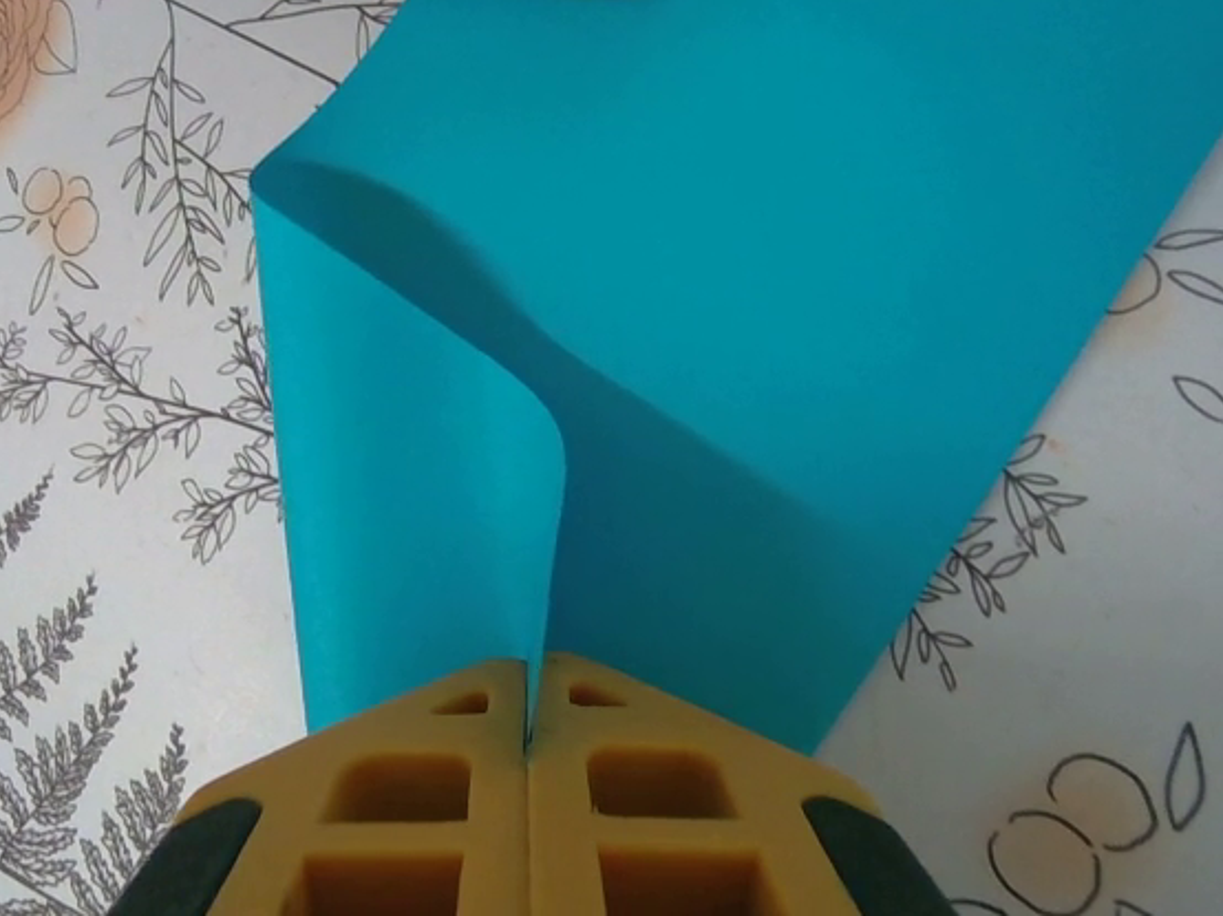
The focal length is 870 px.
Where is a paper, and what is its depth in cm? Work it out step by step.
Location: (809, 301)
Edges: (263, 304), (1109, 304)
Size in pixels = 1109 - 263 = 846 px
Real size ~ 10.0 cm
Depth = focal length * real size / size in pixels = 870 * 10.0 / 846 = 10.3 cm
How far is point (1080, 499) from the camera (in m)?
0.09
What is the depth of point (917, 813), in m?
0.09
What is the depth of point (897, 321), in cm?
9.2
